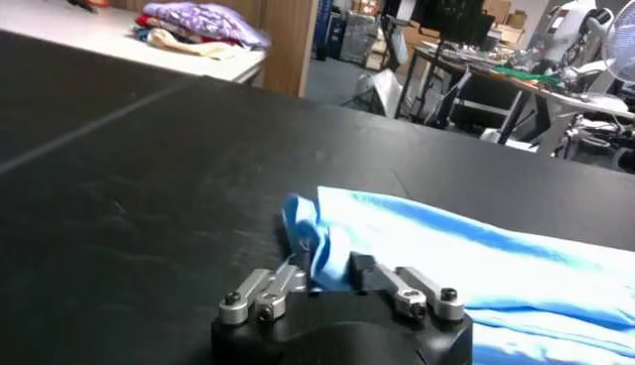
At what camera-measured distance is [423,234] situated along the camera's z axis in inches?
11.02

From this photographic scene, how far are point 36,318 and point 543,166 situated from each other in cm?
65.1

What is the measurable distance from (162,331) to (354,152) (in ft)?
1.03

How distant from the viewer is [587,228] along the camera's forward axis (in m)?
0.38

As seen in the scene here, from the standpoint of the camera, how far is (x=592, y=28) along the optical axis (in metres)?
2.14

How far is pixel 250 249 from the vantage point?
0.775 ft

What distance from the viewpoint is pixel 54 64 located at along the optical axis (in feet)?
1.60

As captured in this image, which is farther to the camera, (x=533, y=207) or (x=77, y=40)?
(x=77, y=40)

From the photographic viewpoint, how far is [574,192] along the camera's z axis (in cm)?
46.7

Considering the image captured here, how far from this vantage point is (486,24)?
3.46m

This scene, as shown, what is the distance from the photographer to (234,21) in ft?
2.73

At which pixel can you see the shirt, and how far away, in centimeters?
[476, 262], 27.5 centimeters

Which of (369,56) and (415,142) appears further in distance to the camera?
(369,56)

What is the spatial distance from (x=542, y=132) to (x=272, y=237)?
118.43 inches

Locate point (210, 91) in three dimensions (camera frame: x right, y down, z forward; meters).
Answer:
(-0.172, -0.147, 0.521)

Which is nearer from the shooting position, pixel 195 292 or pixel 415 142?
pixel 195 292

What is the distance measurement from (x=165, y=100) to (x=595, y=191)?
64.6 cm

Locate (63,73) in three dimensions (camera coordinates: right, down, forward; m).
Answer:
(-0.365, -0.157, 0.461)
